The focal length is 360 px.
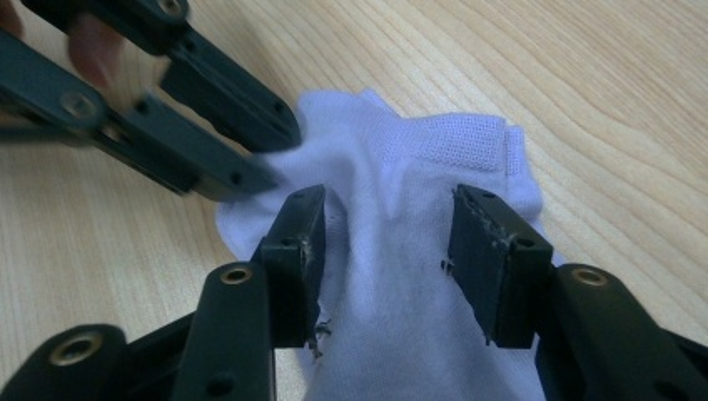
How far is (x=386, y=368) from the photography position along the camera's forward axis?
0.08 metres

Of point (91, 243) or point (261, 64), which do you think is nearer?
point (91, 243)

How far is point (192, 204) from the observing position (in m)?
0.13

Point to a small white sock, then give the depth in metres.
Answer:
(393, 251), 0.090 metres

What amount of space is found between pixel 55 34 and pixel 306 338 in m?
0.20

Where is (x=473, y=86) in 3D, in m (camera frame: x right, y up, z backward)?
(0.045, 0.043, -0.136)

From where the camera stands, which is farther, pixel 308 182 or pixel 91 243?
pixel 91 243

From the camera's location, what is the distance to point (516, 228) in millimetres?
70

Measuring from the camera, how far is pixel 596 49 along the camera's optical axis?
0.447 ft

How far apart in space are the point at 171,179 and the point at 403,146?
62 mm

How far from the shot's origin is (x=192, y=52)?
0.316ft

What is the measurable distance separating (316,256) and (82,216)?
0.354 feet

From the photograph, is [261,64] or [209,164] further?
[261,64]

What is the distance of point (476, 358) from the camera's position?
86 mm

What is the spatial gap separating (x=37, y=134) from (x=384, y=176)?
7.8 cm

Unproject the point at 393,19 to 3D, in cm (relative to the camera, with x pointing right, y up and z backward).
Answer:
(1.7, 7.8, -15.5)

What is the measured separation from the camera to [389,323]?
0.08 metres

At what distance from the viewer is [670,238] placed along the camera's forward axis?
0.10 m
